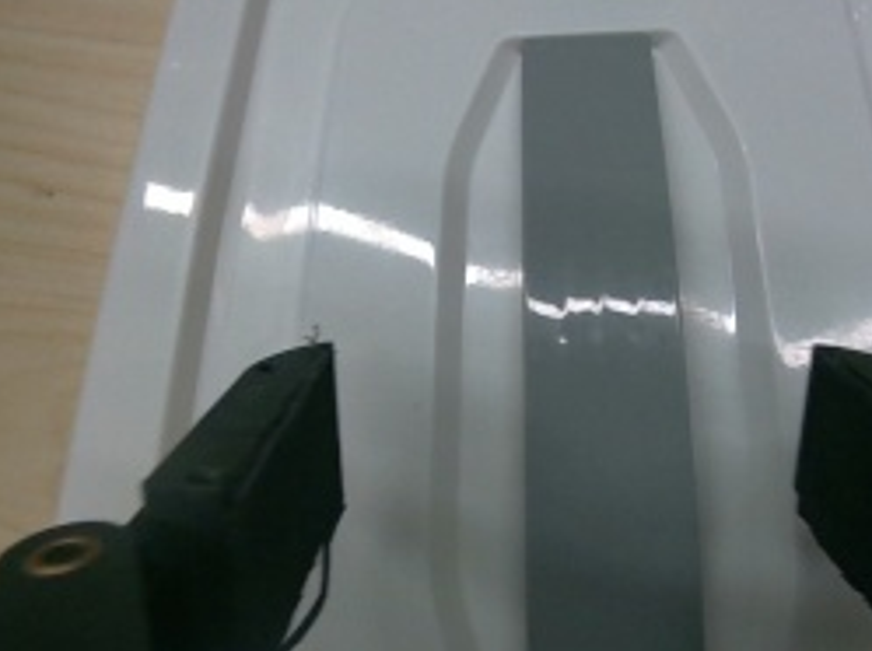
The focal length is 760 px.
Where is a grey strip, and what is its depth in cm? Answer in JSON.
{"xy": [614, 631], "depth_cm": 11.8}
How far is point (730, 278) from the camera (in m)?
0.136
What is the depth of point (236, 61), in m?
0.163
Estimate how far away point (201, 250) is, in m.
0.147
